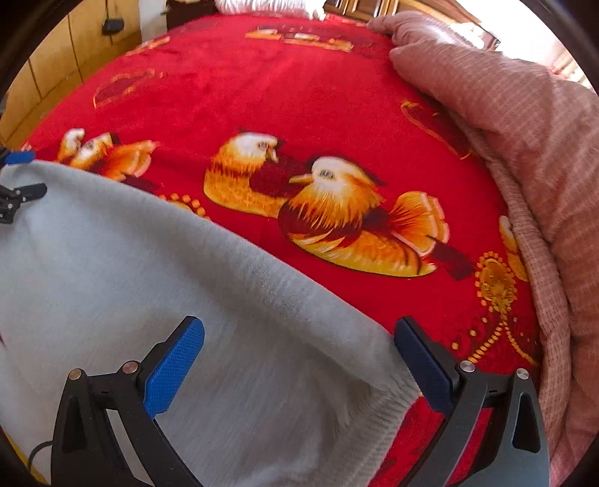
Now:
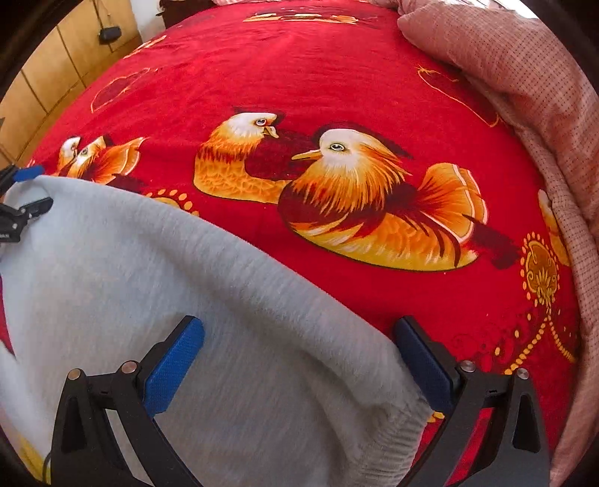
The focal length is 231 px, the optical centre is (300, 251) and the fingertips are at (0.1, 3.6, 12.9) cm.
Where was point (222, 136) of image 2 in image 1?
[230, 153]
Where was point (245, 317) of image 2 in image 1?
[250, 308]
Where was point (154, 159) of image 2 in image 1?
[166, 165]
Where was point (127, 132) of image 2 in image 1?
[134, 133]
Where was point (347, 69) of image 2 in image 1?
[339, 99]
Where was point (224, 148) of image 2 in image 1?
[232, 165]
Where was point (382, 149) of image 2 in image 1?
[362, 178]
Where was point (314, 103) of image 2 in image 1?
[308, 130]
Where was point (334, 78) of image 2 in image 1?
[326, 107]
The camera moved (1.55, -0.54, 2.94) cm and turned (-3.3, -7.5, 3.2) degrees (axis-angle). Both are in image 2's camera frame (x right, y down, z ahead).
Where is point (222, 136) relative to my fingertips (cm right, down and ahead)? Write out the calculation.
Match in image 1: (230, 153)
Lens distortion: significant, but it mostly cancels in the depth
Corrected for the turn = (230, 153) rotated by (3.3, 7.5, -3.2) degrees = (255, 144)
Parallax in x = 255 - 222 = 33 px
Pixels from centre = 255 - 300 = -45 px
Depth = (focal length * move right - pixels from centre * move ahead) / parallax = (231 * 1.55 - (-45) * 2.94) / 33 = (358.05 - (-132.3)) / 33 = 490.35 / 33 = 14.9 cm
Right of the camera ≈ -5.8 cm
Down from the camera ≈ -8.6 cm
Offset = (right, down, depth) - fingertips = (-5.8, -8.6, 14.9) - (0.1, 3.6, 12.9) = (-5.9, -12.2, 2.0) cm
Would the fingertips close on that exact spot? no
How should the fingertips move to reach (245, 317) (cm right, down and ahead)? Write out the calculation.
Match in image 1: (250, 308)
Lens distortion: small
Corrected for the turn = (250, 308) rotated by (3.3, 7.5, -3.2) degrees = (284, 295)
Parallax in x = 284 - 245 = 39 px
Pixels from centre = 284 - 300 = -16 px
Depth = (focal length * move right - pixels from centre * move ahead) / parallax = (231 * 1.55 - (-16) * 2.94) / 39 = (358.05 - (-47.04)) / 39 = 405.09 / 39 = 10.4 cm
Right of the camera ≈ -2.6 cm
Down from the camera ≈ 3.1 cm
Offset = (right, down, depth) - fingertips = (-2.6, 3.1, 10.4) - (0.1, 3.6, 12.9) = (-2.7, -0.5, -2.5) cm
Would the fingertips close on that exact spot? maybe
